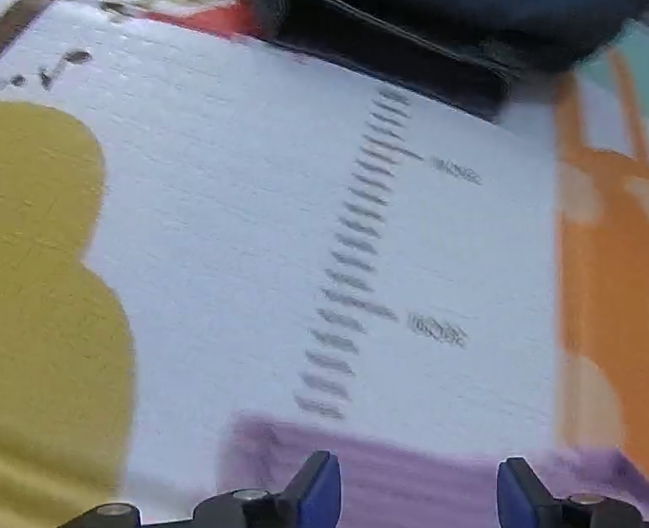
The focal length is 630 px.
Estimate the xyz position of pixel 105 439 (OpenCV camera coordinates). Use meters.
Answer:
(-0.084, 0.064, 0.221)

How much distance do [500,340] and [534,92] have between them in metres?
0.236

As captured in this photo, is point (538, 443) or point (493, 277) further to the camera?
point (493, 277)

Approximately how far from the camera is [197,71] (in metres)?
0.345

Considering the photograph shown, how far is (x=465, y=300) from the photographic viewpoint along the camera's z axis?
0.297 meters

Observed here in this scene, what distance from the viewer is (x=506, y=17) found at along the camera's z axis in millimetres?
372

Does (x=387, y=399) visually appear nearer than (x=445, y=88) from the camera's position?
Yes

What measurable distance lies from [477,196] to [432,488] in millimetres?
177

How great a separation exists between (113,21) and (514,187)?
0.872 ft

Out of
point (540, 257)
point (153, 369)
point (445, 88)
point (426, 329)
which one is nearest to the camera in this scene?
point (153, 369)

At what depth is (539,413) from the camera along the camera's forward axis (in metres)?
0.271

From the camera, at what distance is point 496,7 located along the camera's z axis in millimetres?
373

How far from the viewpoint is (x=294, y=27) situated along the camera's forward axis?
0.373 metres

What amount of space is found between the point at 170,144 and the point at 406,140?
0.433 feet

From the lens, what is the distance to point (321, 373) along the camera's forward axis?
0.258 meters

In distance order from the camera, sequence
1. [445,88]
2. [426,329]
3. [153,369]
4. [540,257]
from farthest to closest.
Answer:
[445,88]
[540,257]
[426,329]
[153,369]

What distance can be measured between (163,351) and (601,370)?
0.212 metres

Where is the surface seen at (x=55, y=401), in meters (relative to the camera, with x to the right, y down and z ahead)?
(-0.105, 0.050, 0.224)

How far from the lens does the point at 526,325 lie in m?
0.299

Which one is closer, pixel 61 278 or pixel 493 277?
pixel 61 278

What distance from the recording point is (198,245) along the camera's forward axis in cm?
27.9

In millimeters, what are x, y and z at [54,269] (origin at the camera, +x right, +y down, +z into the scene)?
(-117, 1, 255)

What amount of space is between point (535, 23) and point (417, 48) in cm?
8.0
